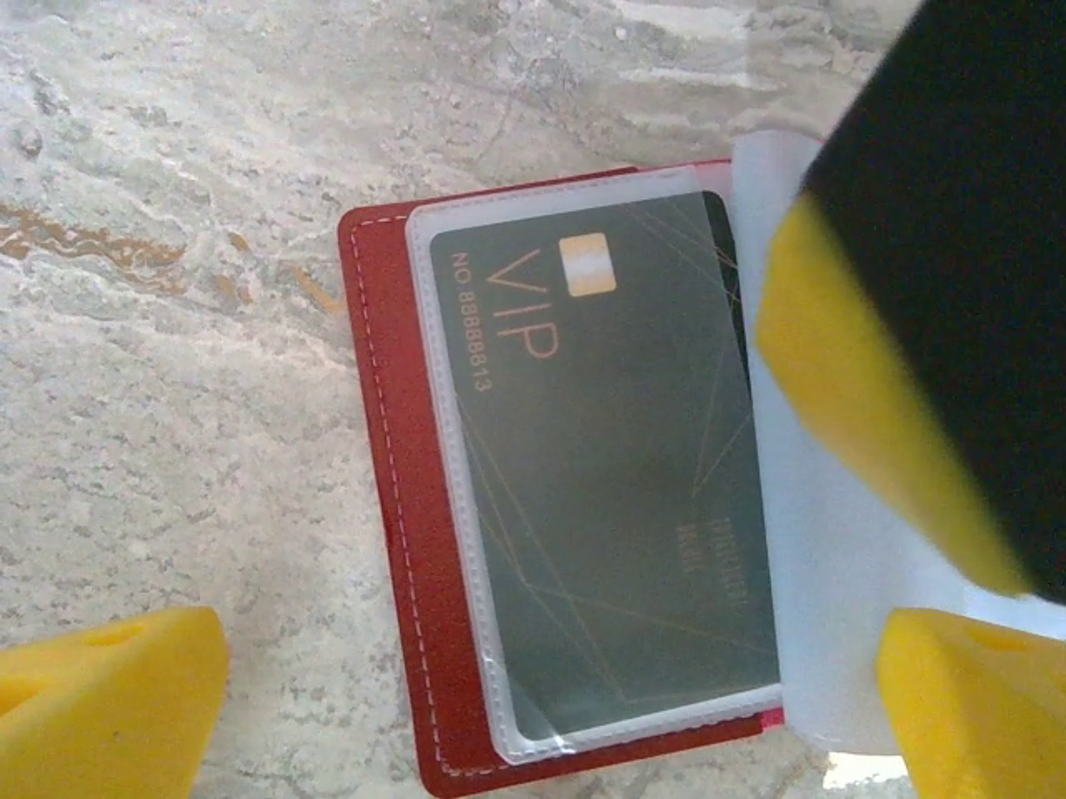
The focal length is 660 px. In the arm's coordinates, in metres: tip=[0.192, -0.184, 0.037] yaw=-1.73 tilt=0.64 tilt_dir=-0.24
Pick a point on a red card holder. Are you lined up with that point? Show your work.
Red card holder: pixel (392, 500)
Where the gripper would land, going straight down: (544, 627)
Gap right in the image ≈ -0.027 m
Gap up in the image ≈ 0.021 m
Image right, in the arm's axes = (cos(yaw), sin(yaw)) = (cos(-1.73), sin(-1.73)) = (-0.159, -0.987)
Image up, in the arm's axes = (-sin(yaw), cos(yaw)) = (0.987, -0.159)
Move = gap right × image right + gap up × image up = -0.027 × (-0.159, -0.987) + 0.021 × (0.987, -0.159) = (0.025, 0.023) m
Goal = tip + move = (0.192, -0.184) + (0.025, 0.023) = (0.217, -0.161) m
Length of the move = √(0.025² + 0.023²) = 0.034 m
Lined up (within 0.02 m)? 0.034 ≥ 0.02, so no
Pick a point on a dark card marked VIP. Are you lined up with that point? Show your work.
Dark card marked VIP: pixel (600, 483)
Where the gripper would land, going straight down: (544, 627)
Gap right in the image ≈ 0.010 m
Gap up in the image ≈ 0.024 m
Image right, in the arm's axes = (cos(yaw), sin(yaw)) = (cos(-1.73), sin(-1.73)) = (-0.159, -0.987)
Image up, in the arm's axes = (-sin(yaw), cos(yaw)) = (0.987, -0.159)
Move = gap right × image right + gap up × image up = 0.010 × (-0.159, -0.987) + 0.024 × (0.987, -0.159) = (0.022, -0.014) m
Goal = tip + move = (0.192, -0.184) + (0.022, -0.014) = (0.214, -0.198) m
Length of the move = √(0.022² + (-0.014)²) = 0.026 m
Lined up (within 0.02 m)? 0.026 ≥ 0.02, so no
